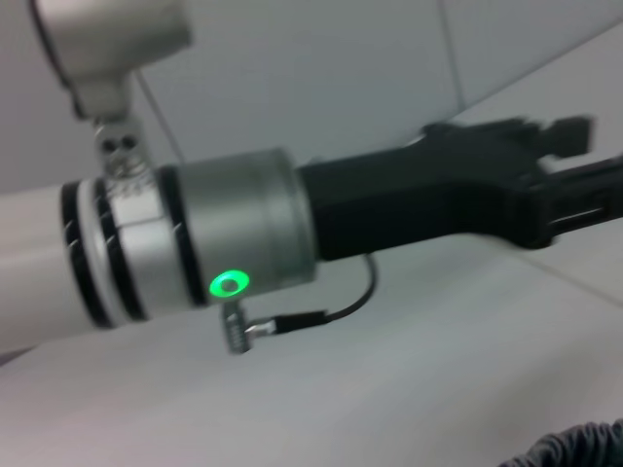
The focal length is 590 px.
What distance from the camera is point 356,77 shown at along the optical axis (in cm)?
75.8

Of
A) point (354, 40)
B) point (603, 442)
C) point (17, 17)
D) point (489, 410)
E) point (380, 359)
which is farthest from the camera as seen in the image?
point (354, 40)

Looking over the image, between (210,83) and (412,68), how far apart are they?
0.277 m

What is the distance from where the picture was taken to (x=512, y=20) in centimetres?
83.1

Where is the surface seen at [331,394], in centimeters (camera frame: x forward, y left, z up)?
(48.1, -1.2, -13.0)

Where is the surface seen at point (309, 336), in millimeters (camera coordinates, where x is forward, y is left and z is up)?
(550, 7, -95)

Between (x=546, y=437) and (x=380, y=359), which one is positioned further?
(x=380, y=359)

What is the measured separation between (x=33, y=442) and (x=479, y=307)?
0.422 meters

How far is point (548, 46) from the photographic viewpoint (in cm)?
88.2

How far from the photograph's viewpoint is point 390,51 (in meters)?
0.764

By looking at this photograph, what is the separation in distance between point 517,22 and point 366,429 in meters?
0.643

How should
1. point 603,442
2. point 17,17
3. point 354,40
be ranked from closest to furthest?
point 603,442 → point 17,17 → point 354,40

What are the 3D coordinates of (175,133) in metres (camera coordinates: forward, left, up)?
(0.685, 0.163, 0.117)

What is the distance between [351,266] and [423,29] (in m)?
0.350

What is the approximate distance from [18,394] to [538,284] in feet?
1.726

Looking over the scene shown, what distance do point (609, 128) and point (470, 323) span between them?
1.139ft

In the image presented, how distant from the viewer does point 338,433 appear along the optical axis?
0.446m

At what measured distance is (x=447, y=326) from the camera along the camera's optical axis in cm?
50.4

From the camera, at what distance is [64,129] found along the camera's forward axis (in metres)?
0.631

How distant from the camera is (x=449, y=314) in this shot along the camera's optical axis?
0.517 metres

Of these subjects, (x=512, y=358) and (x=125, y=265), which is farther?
(x=512, y=358)

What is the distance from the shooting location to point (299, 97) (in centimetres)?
73.4

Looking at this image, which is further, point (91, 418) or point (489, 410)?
point (91, 418)
